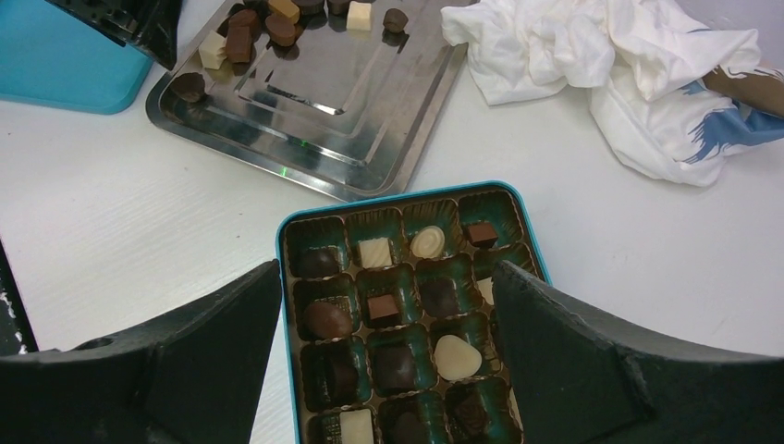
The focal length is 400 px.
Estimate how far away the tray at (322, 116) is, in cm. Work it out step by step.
Actual size ≈ 28.2 cm
Edges: (147, 100), (443, 100)
Size in pixels = 443 − 147 = 296 px
Distance from the camera = focal length × actual size / size in pixels = 400 × 28.2 / 296 = 38.1 cm
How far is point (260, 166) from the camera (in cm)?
35.7
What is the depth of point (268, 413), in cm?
28.5
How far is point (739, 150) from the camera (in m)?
0.374
